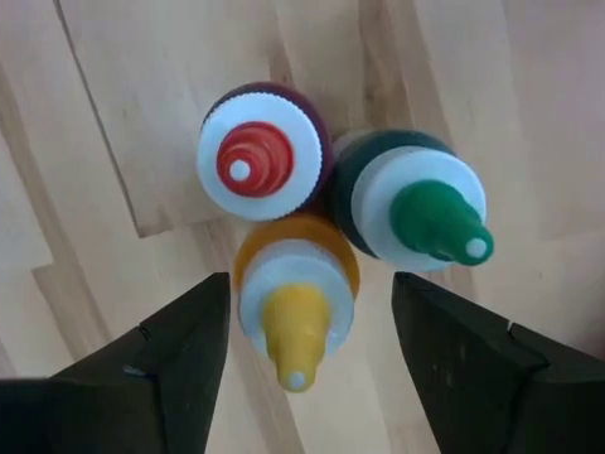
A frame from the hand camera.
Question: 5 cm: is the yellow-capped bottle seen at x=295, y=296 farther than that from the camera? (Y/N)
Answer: Y

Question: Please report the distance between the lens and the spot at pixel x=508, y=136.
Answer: I'd say 17.9 cm.

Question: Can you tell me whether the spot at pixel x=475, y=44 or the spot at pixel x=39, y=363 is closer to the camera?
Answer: Should be the spot at pixel x=475, y=44.

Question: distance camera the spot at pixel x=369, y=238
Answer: Roughly 9.3 cm.

